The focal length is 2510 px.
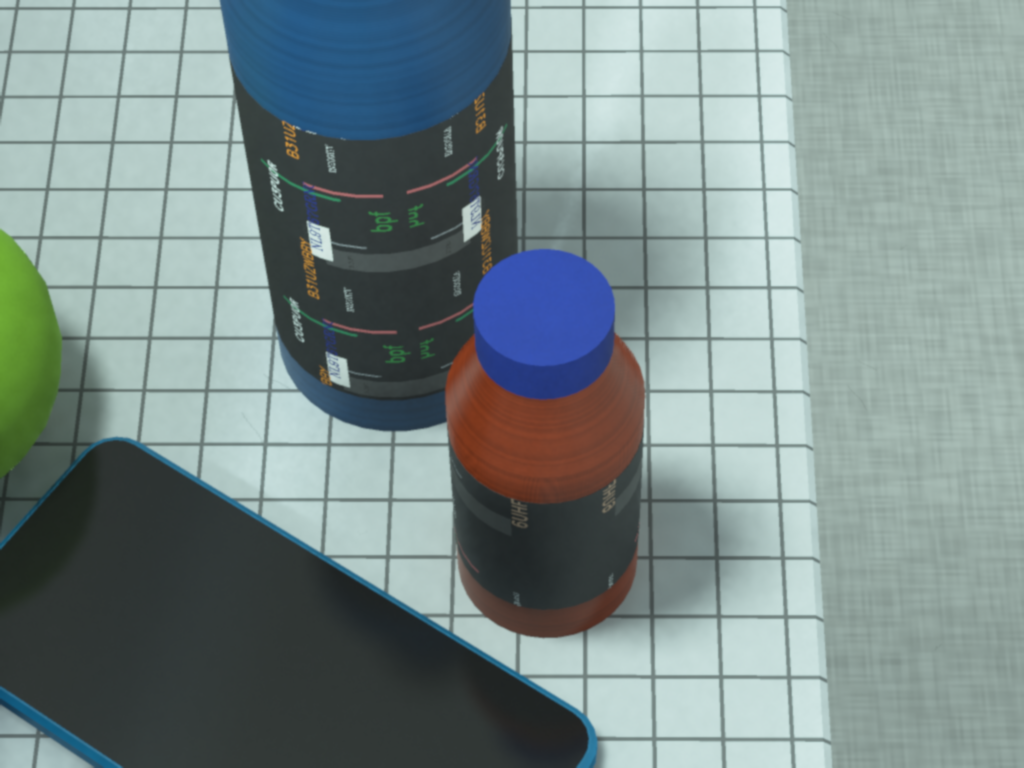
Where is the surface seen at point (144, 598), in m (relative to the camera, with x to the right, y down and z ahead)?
(-0.089, 0.052, 0.609)

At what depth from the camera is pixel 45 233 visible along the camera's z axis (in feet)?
2.231

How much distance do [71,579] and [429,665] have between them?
9.1 centimetres

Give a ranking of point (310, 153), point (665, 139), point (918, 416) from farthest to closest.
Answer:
point (918, 416)
point (665, 139)
point (310, 153)

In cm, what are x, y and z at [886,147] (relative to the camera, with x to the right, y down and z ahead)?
(27.8, -17.6, 186.6)

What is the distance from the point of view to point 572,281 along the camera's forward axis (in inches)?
21.02

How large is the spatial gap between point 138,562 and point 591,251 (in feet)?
0.491

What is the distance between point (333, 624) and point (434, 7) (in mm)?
161

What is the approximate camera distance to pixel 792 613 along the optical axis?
0.613 meters

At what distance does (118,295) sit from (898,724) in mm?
1037

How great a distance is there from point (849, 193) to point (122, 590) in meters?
1.294

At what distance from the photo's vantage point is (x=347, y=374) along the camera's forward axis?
24.58 inches

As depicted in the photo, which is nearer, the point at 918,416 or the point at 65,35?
the point at 65,35

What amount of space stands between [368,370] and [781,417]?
10.8 centimetres

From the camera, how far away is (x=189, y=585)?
0.611 m

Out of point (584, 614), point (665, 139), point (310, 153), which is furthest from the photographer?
point (665, 139)

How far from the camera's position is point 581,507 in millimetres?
560

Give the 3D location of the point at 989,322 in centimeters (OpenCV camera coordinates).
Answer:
(33.8, -4.4, 178.0)

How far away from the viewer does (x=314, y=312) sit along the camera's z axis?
60.7cm

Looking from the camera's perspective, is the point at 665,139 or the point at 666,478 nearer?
the point at 666,478

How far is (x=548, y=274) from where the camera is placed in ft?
1.756

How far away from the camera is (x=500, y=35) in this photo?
545 mm
